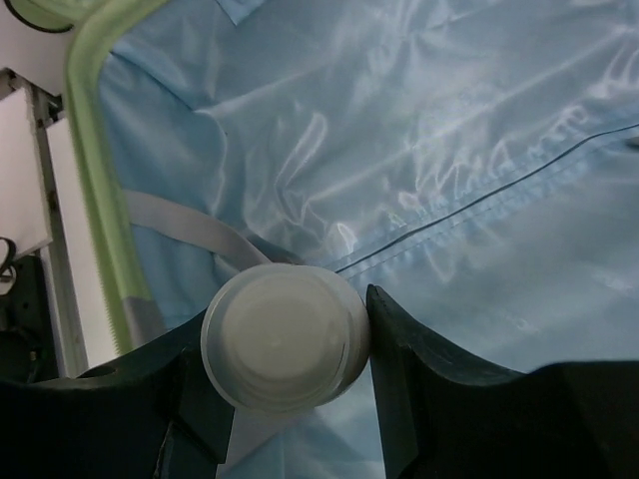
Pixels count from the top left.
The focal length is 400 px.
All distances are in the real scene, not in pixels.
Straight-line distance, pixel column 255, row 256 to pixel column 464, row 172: 6 inches.
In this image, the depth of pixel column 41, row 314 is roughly 14 inches.
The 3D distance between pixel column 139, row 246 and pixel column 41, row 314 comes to 8 inches.
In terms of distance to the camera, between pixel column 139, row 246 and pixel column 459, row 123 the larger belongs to pixel column 459, row 123.
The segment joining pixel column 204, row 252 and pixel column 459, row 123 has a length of 8 inches.
